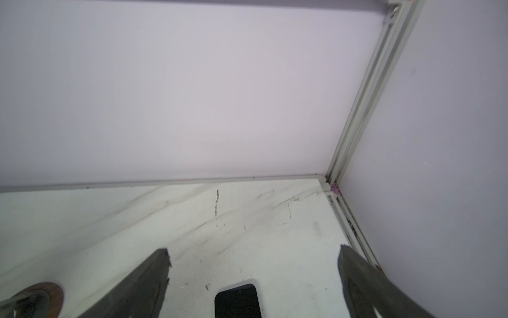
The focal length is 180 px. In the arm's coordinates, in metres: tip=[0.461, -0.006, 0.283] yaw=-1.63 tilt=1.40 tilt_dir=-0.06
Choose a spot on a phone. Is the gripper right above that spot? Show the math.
Phone: pixel (237, 303)
Going straight down, the gripper lands: below the picture
Error right in the picture ≈ -0.019 m
Error up in the picture ≈ 0.052 m
Picture right, in the arm's axes = (cos(yaw), sin(yaw)) = (cos(-1.63), sin(-1.63)) = (-0.059, -0.998)
Picture up, in the arm's axes = (-sin(yaw), cos(yaw)) = (0.998, -0.059)
Move = error right · picture right + error up · picture up = -0.019 · (-0.059, -0.998) + 0.052 · (0.998, -0.059) = (0.053, 0.016) m
Target = tip + move = (0.461, -0.006) + (0.053, 0.016) = (0.514, 0.010) m
Length of the move = √(0.053² + 0.016²) = 0.055 m
Lined up (within 0.02 m)? 0.055 ≥ 0.02, so no
